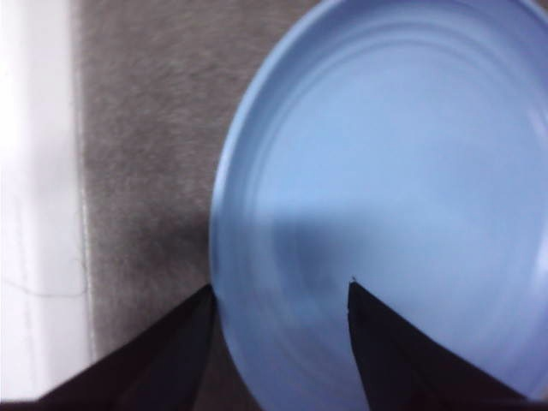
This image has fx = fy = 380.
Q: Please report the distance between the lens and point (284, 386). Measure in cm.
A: approximately 13.9 cm
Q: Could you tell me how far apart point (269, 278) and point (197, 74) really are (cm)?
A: approximately 7.8 cm
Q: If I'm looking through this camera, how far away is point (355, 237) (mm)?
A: approximately 153 mm
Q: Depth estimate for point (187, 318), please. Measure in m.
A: approximately 0.097 m
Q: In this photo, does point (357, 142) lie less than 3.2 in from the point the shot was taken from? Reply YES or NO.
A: NO
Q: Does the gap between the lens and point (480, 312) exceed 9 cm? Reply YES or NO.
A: YES
